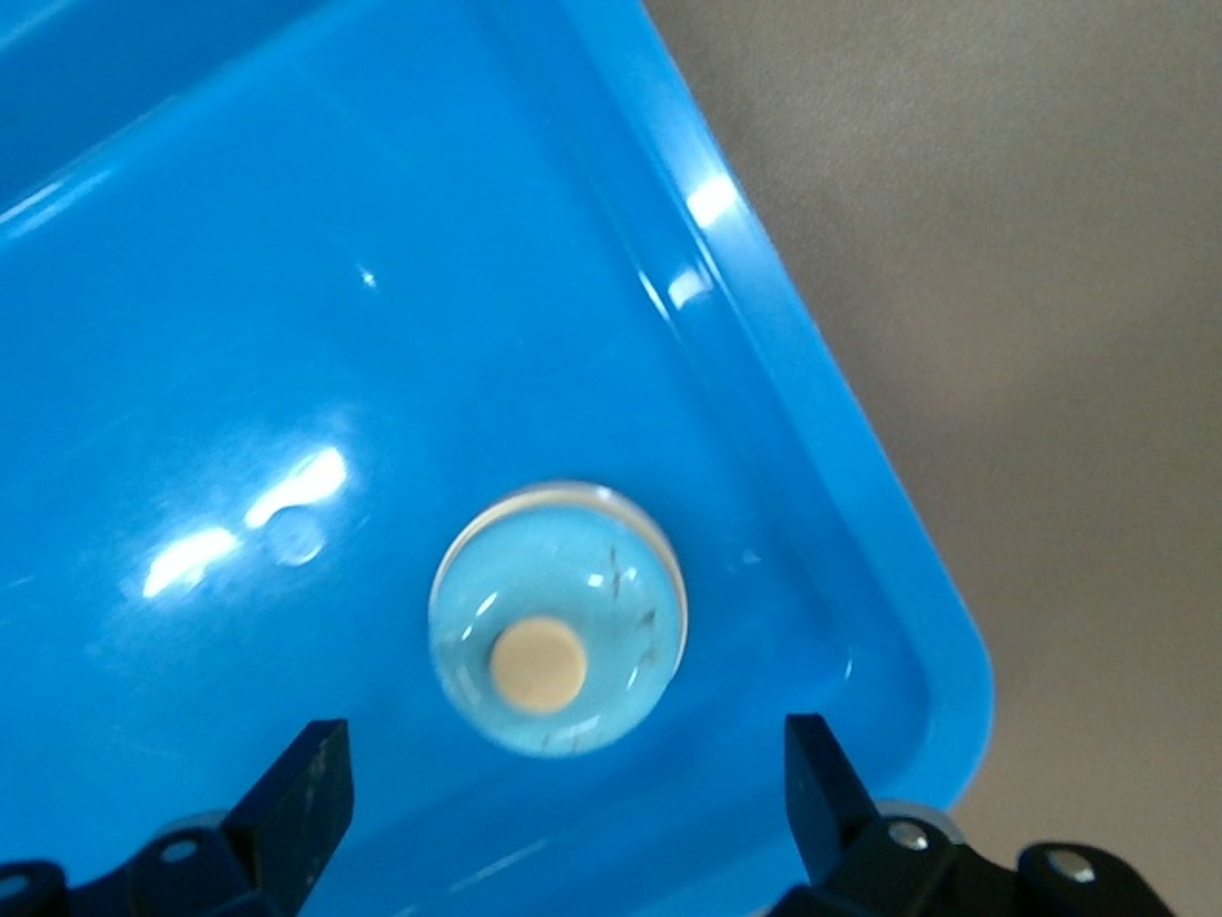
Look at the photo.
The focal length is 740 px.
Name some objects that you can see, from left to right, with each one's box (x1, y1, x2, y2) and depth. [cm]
blue plastic tray: [0, 0, 991, 915], 19.0 cm
light blue round bowl: [430, 481, 687, 757], 16.4 cm

